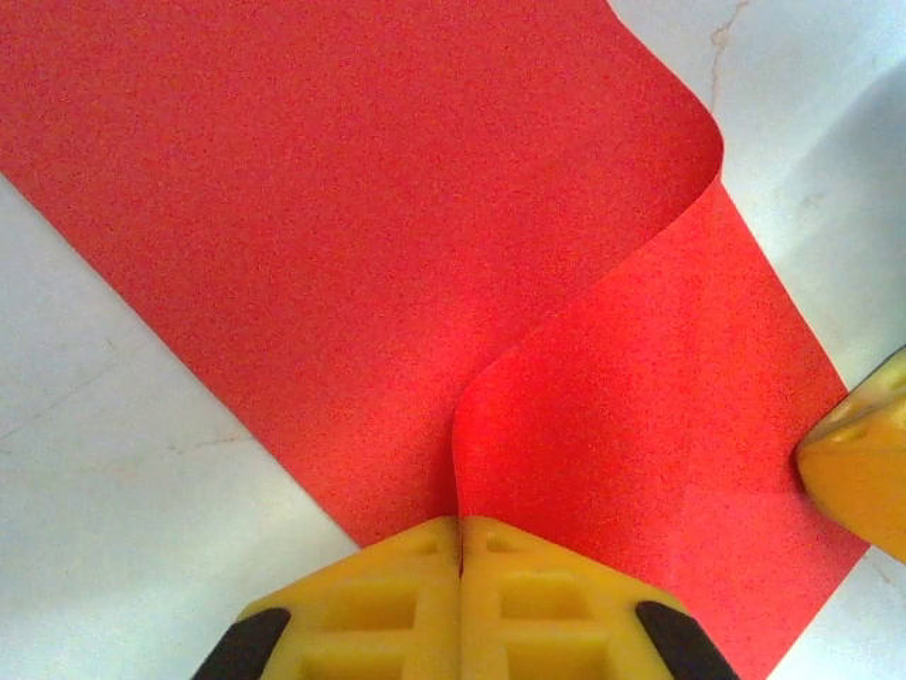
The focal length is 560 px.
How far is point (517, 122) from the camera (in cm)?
10.1
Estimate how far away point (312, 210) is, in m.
0.091
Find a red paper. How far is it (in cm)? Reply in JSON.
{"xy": [341, 197], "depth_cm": 9.3}
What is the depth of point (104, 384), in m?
0.084
